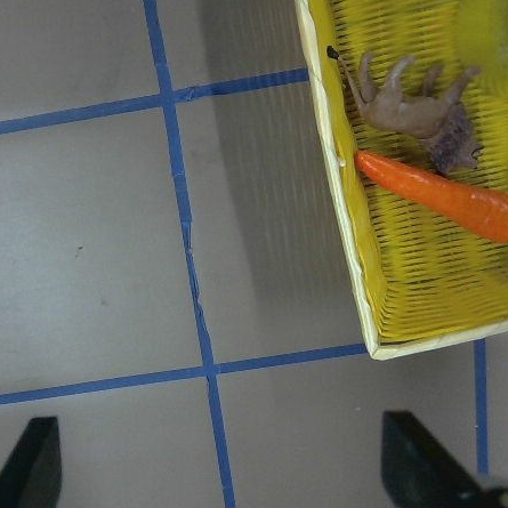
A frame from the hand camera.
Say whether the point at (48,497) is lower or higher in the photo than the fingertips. Lower.
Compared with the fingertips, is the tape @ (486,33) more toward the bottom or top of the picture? Top.
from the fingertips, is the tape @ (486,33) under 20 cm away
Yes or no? No.
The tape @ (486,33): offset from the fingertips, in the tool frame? Right 19.6 cm, then up 17.4 cm, then forward 22.0 cm.
